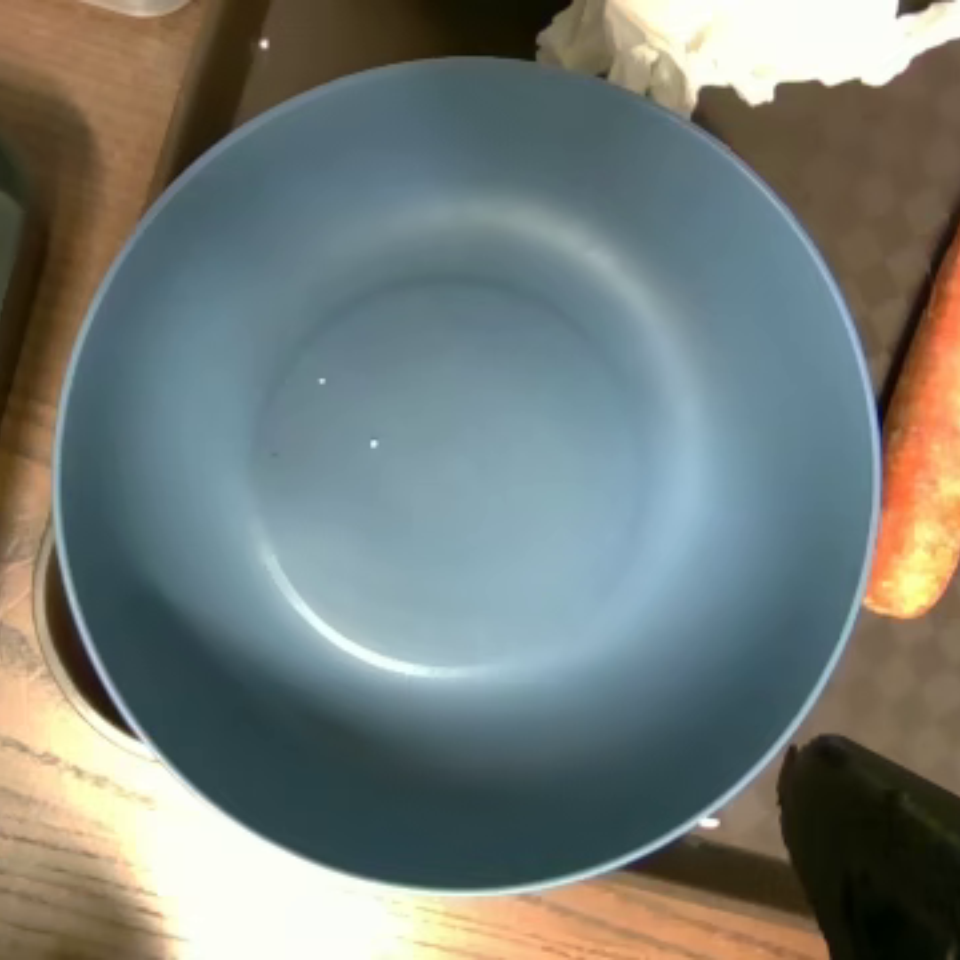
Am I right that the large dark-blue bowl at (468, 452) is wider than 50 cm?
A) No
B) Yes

A) No

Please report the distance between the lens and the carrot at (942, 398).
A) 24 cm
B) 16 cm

A) 24 cm

